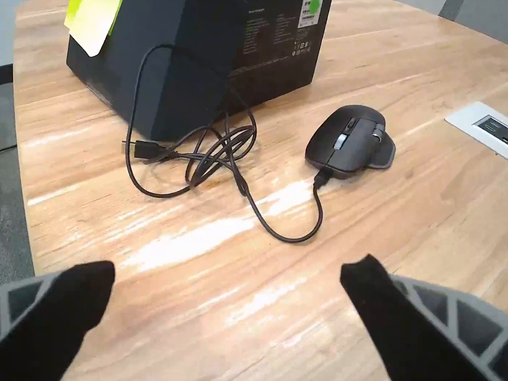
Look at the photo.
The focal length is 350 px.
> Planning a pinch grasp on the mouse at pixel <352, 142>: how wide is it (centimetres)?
About 7.8 cm.
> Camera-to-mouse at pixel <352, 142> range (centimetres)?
About 32.4 cm.
